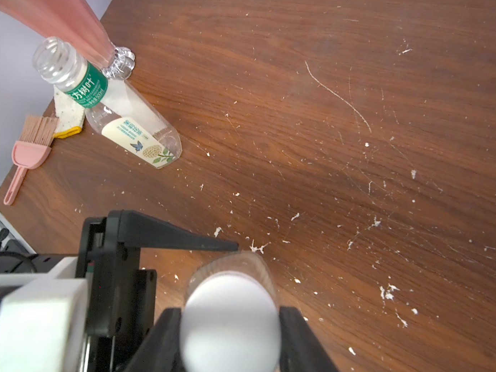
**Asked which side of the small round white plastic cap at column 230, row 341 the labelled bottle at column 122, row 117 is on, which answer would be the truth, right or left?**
left

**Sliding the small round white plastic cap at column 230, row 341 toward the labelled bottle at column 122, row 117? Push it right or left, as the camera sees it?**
left

